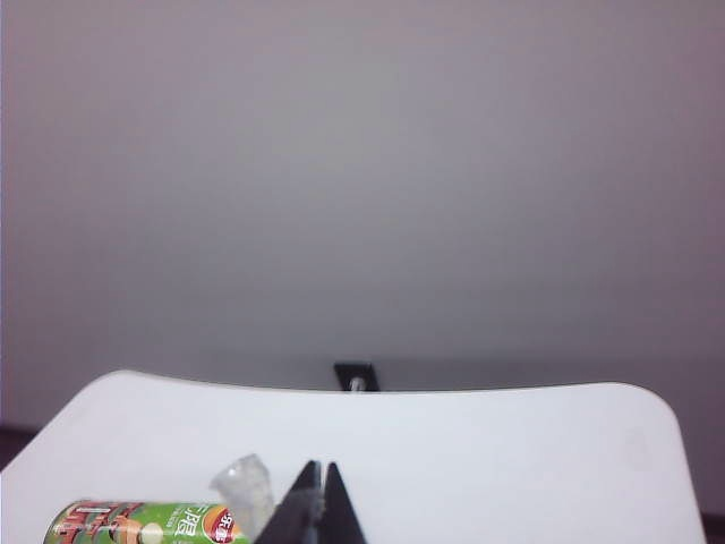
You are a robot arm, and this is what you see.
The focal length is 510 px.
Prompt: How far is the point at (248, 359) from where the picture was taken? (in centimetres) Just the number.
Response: 115.8

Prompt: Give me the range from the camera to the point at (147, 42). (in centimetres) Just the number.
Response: 79.5

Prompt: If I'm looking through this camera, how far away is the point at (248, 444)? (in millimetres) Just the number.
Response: 554

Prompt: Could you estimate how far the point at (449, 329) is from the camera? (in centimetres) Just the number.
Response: 94.2

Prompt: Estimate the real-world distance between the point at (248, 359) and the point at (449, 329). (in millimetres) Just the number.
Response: 479

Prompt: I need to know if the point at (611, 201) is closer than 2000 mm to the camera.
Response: yes

